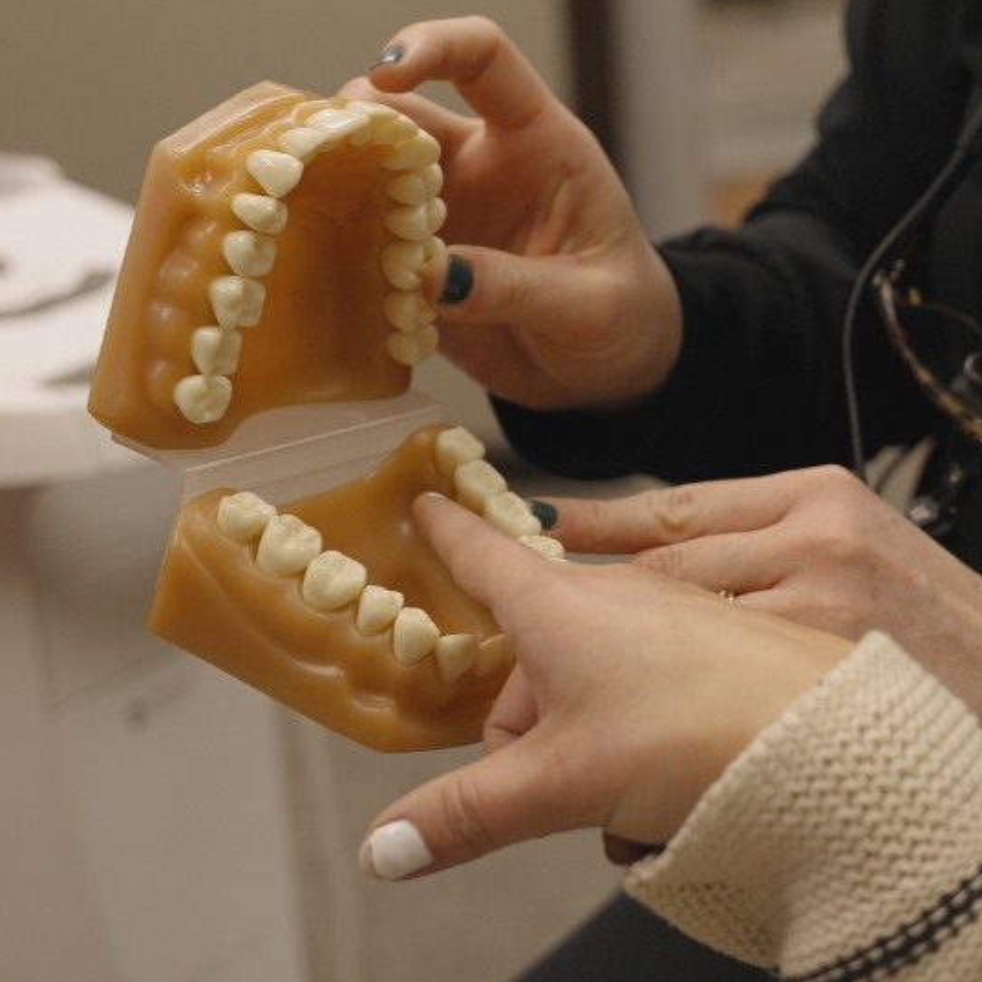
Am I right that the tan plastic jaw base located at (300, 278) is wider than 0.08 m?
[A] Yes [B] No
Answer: [A] Yes
